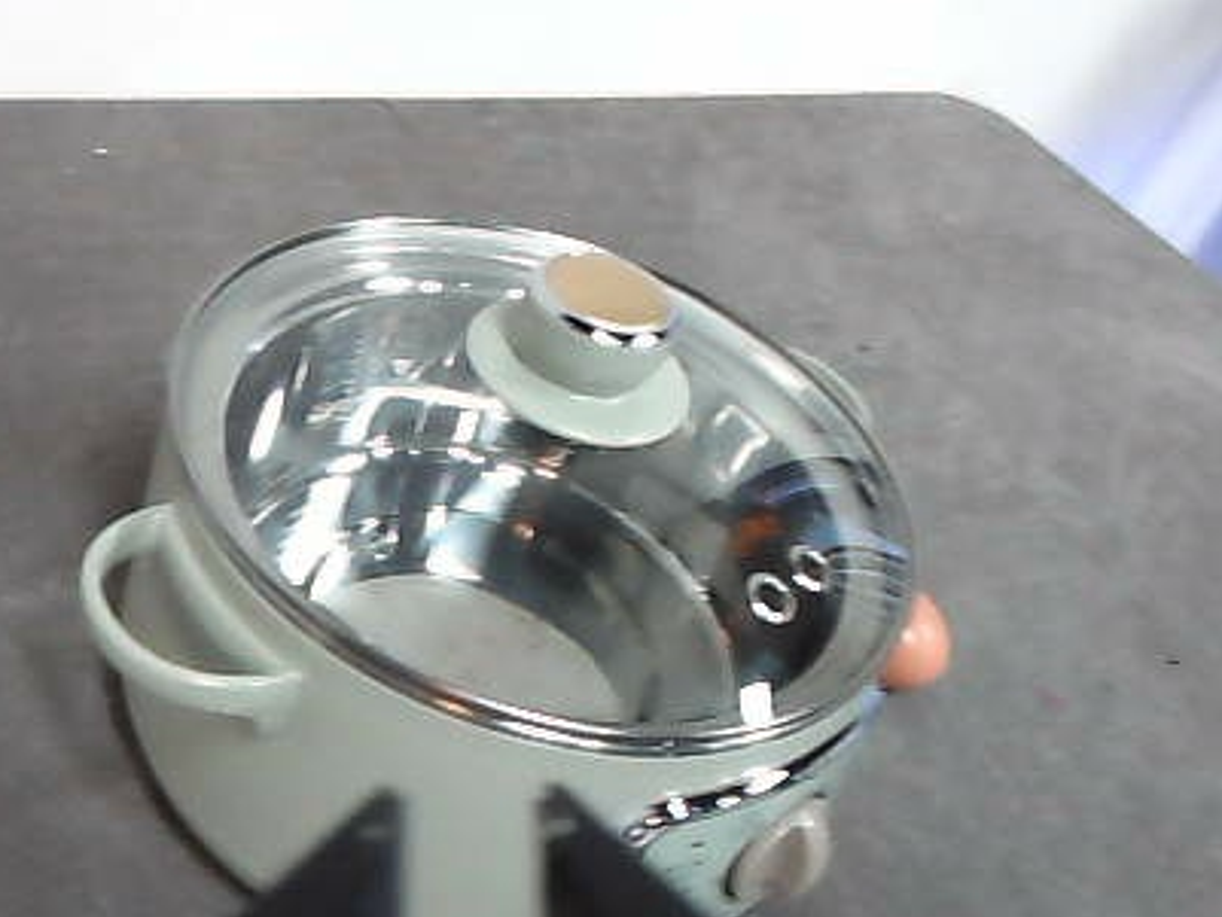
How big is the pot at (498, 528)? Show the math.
True size ~ 21.2 cm
Edges: (156, 458), (849, 751)
Size in pixels = sqrt((849 - 156)**2 + (751 - 458)**2) = 752 px
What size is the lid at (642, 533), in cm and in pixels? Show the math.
True size ~ 23.2 cm
Edges: (187, 328), (890, 645)
Size in pixels = sqrt((890 - 187)**2 + (645 - 328)**2) = 771 px
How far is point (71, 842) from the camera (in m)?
0.442
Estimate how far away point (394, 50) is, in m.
0.880
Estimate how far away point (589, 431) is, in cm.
38.7
